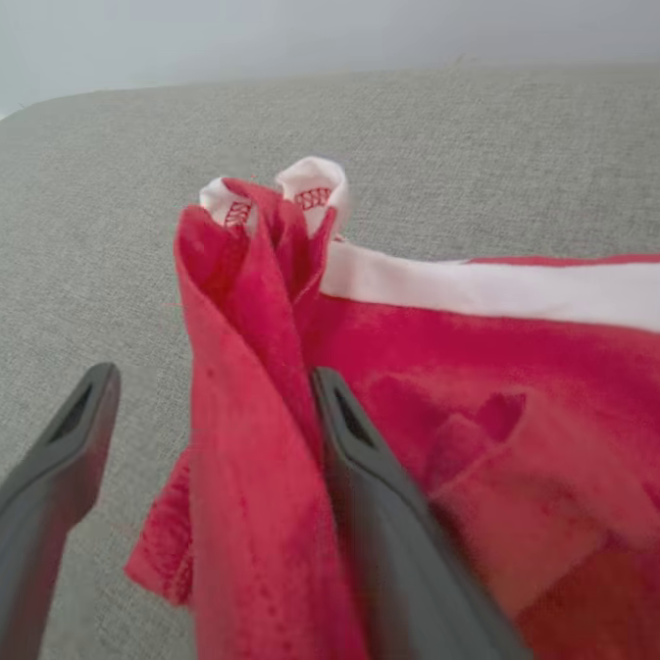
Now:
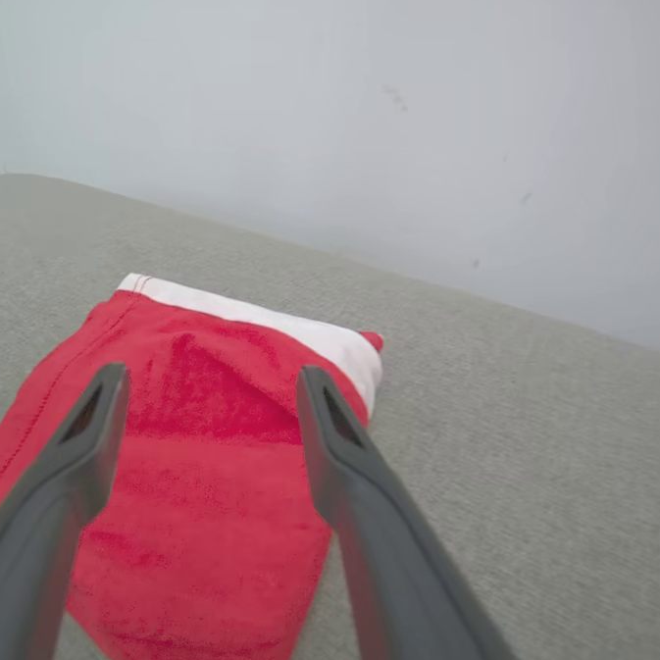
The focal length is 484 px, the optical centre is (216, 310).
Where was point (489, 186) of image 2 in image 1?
out of view
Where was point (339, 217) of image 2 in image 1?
[456, 1]
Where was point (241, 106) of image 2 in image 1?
out of view
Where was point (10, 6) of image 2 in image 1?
out of view
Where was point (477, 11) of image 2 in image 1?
out of view
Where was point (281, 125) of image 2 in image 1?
out of view
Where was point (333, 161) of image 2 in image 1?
out of view
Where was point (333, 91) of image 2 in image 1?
out of view
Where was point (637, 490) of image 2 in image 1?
out of view
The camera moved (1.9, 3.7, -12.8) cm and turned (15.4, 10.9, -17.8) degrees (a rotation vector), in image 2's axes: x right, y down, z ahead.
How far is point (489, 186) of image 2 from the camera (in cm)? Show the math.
Match in image 1: out of view, so can't triangulate
Estimated depth ~ 50.8 cm
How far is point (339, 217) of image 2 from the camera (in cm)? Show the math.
Match in image 1: (456, 1)
Lens distortion: too large to triangulate
Estimated depth ~ 63.9 cm
